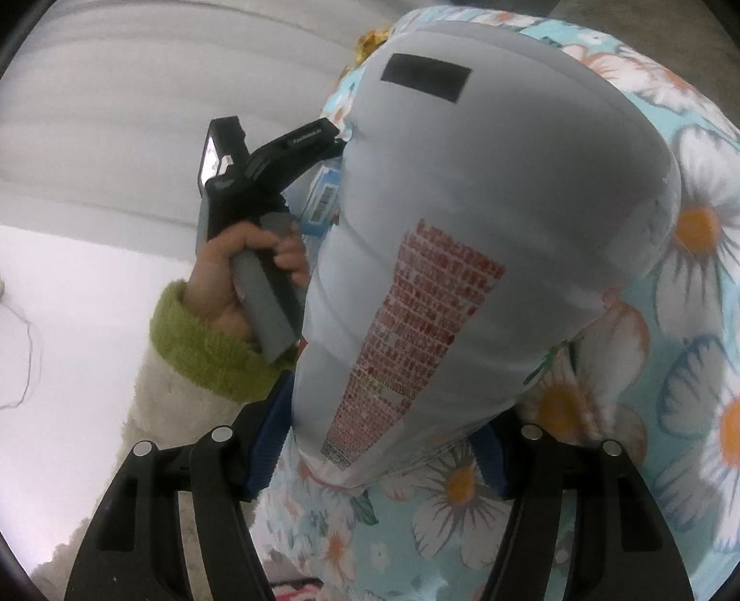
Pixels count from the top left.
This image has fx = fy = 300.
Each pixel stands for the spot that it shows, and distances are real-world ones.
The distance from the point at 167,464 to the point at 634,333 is 15 cm.
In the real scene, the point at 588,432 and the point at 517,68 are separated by 10 cm, point to point.
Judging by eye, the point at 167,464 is 6 cm from the camera.
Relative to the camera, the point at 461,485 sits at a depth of 10 cm.
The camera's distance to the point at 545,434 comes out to 7 cm.
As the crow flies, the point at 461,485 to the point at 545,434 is 5 cm.
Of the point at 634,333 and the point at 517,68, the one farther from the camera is the point at 634,333.
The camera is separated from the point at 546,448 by 6 cm.
